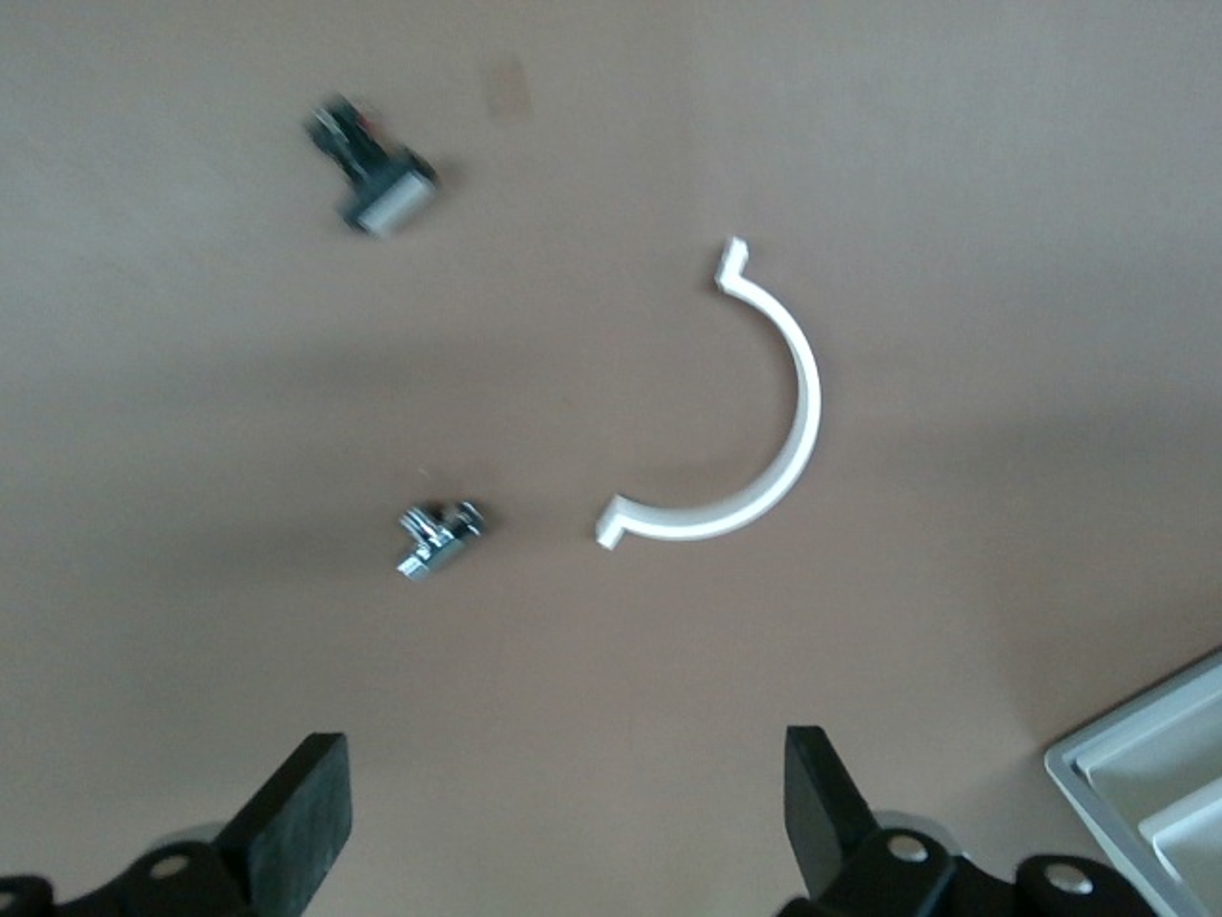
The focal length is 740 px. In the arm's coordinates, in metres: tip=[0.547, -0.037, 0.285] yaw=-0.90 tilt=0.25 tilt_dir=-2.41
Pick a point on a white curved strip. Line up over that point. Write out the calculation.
White curved strip: pixel (711, 520)
Where the gripper would land: (590, 405)
Error right in the image: about 0.072 m
Error up in the image: about -0.070 m
Image right, in the arm's axes = (cos(yaw), sin(yaw)) = (cos(-0.90), sin(-0.90)) = (0.622, -0.783)
Image up, in the arm's axes = (-sin(yaw), cos(yaw)) = (0.783, 0.622)
Move = error right * image right + error up * image up = 0.072 * (0.622, -0.783) + (-0.070) * (0.783, 0.622) = (-0.010, -0.100) m
Goal = tip + move = (0.547, -0.037) + (-0.010, -0.100) = (0.537, -0.137) m
Distance to move = sqrt((-0.010)^2 + (-0.100)^2) = 0.100 m
Lined up already (within 0.02 m)? 0.100 >= 0.02, so no
